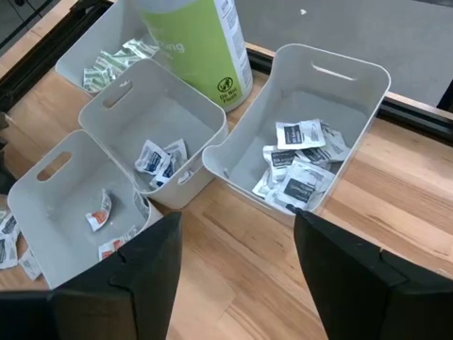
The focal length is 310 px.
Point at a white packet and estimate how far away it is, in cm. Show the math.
Location: (299, 135)
Endpoints: (276, 136), (321, 133)
Span in the image = √((321 − 276)² + (136 − 133)²) = 45 px
Real span ≈ 5.6 cm
Depth = focal length × real span / span in the image = 310 × 5.6 / 45 = 38.6 cm
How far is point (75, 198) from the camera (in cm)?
46.4
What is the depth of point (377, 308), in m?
0.062
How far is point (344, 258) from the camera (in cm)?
7.2
